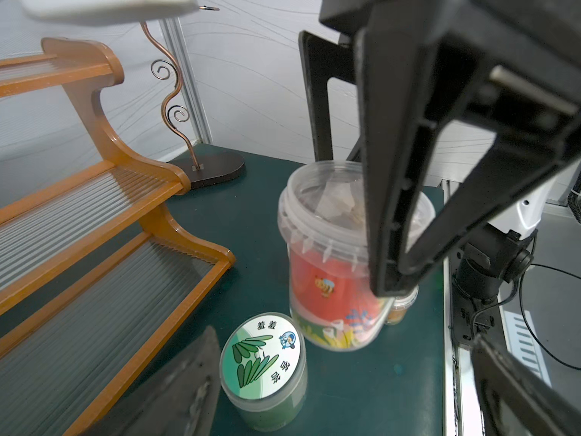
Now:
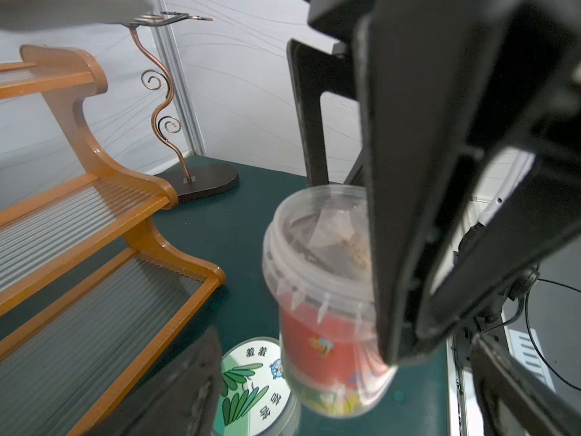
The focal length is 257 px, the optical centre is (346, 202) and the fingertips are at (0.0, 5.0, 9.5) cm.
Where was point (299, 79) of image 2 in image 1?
[309, 66]
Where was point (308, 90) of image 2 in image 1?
[316, 76]
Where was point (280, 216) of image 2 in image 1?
[292, 183]
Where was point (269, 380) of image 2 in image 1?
[279, 349]
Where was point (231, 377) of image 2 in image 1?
[244, 347]
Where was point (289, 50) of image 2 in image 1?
[301, 41]
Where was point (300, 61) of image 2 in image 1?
[311, 51]
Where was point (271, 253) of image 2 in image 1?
[286, 211]
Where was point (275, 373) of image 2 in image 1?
[284, 344]
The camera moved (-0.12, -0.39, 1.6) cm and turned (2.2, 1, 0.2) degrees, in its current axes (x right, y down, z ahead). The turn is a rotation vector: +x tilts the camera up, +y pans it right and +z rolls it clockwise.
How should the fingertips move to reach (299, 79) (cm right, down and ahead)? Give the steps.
In image 1: (309, 66)
Lens distortion: small
With the camera's turn undone = (309, 66) rotated by (-2.2, -1, -0.2) degrees = (305, 78)
Disparity in x = 305 - 299 = 6 px, too small to triangulate
Depth ≈ 10.5 cm
Right of the camera ≈ -1.9 cm
Down from the camera ≈ -4.7 cm
Offset = (right, down, depth) - fingertips = (-1.9, -4.7, 10.5) - (0.0, 5.0, 9.5) = (-1.9, -9.7, 1.0) cm
Between the fingers? no
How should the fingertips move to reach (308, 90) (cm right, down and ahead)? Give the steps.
In image 1: (316, 76)
Lens distortion: small
With the camera's turn undone = (316, 76) rotated by (-2.2, -1, -0.2) degrees = (312, 88)
Disparity in x = 312 - 308 = 4 px, too small to triangulate
Depth ≈ 10.8 cm
Right of the camera ≈ -1.6 cm
Down from the camera ≈ -4.4 cm
Offset = (right, down, depth) - fingertips = (-1.6, -4.4, 10.8) - (0.0, 5.0, 9.5) = (-1.6, -9.4, 1.3) cm
Between the fingers? no
